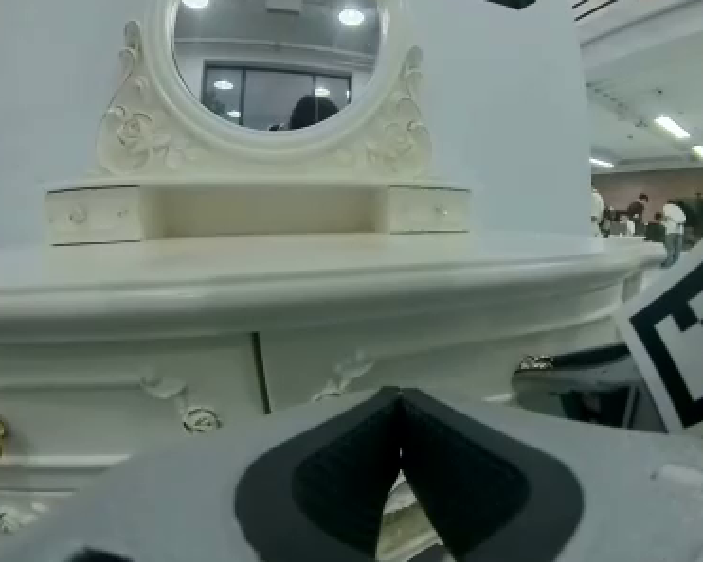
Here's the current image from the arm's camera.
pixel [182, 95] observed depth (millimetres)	417
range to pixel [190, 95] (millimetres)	430
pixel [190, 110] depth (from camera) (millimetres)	427
